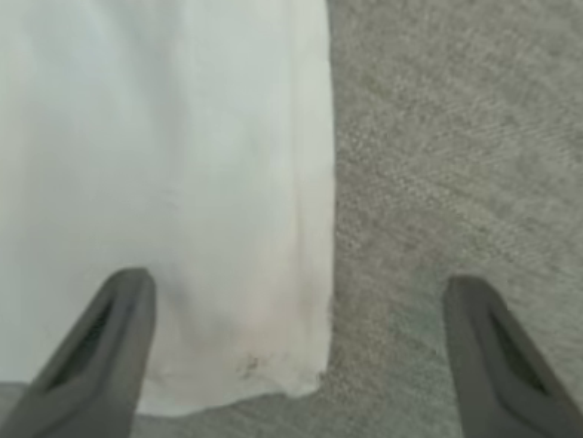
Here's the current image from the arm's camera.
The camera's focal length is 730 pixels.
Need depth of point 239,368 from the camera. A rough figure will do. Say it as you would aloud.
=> twelve centimetres
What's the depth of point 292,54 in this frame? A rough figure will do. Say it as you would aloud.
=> eleven centimetres
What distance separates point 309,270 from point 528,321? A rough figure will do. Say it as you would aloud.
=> four centimetres
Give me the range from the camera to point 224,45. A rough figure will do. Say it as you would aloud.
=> ten centimetres
